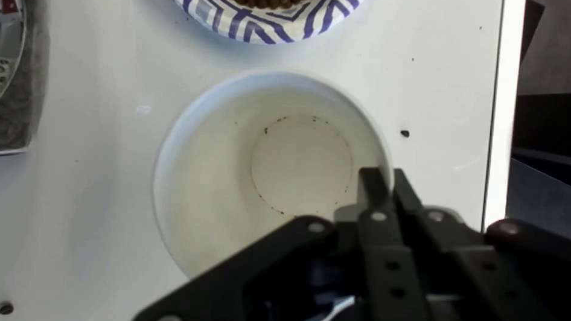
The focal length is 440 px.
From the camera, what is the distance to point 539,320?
0.08 m

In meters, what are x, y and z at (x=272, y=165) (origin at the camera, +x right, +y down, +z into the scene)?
(-0.006, 0.002, 0.215)

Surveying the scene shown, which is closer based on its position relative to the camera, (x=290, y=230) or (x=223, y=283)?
(x=223, y=283)

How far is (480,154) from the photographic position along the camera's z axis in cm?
31.0

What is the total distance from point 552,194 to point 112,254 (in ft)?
3.81

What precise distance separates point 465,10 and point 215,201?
0.22 m

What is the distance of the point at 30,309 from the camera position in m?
0.33

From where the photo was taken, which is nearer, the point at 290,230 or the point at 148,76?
the point at 290,230

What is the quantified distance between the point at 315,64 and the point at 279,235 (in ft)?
0.68

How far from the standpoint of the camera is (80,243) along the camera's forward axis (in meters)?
0.32

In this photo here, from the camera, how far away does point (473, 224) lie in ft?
1.04

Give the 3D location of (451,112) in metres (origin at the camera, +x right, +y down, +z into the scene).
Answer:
(0.116, -0.034, 0.307)

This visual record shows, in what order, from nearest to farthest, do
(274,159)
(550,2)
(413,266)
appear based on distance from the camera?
1. (413,266)
2. (274,159)
3. (550,2)

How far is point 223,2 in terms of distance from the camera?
28.1 centimetres

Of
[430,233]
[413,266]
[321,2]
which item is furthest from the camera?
[321,2]

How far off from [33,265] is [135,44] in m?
0.17

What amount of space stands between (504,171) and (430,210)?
0.22 m

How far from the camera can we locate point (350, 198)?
0.675 feet

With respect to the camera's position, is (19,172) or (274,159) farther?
(19,172)

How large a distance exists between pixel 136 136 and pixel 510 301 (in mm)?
272

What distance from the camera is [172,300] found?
94 millimetres

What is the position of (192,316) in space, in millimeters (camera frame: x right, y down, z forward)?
(-18, 31, 89)

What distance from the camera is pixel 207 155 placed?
0.640 feet
